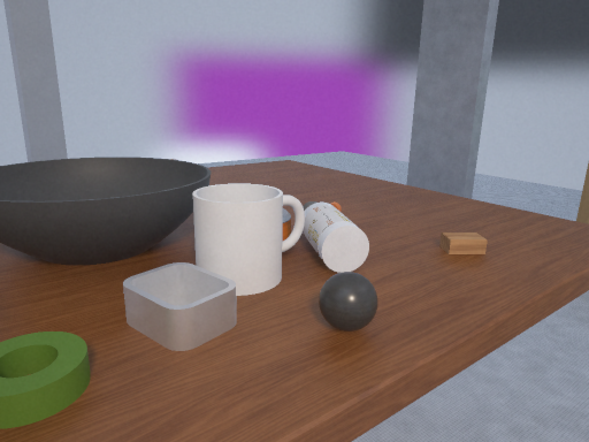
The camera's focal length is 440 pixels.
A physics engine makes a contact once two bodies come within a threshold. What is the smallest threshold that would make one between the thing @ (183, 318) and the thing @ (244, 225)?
0.017 metres
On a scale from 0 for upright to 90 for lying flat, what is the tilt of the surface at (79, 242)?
42 deg
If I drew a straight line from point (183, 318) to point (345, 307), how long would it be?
0.108 metres
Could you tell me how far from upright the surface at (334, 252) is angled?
0 deg
